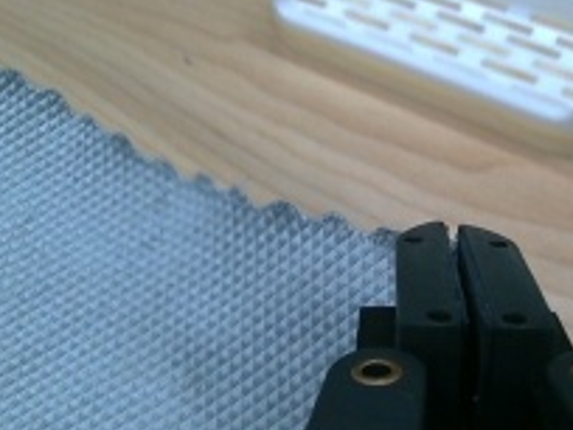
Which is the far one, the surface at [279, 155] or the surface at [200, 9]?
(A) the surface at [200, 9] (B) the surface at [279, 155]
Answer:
A
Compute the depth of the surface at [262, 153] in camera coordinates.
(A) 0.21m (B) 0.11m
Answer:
A
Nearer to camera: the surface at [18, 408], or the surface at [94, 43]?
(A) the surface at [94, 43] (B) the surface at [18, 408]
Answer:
B
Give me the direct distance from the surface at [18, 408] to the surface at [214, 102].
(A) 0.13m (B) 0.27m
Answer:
A
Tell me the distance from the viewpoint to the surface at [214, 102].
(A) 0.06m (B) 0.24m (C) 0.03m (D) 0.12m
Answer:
B
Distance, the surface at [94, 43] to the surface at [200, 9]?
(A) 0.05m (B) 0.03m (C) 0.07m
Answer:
A
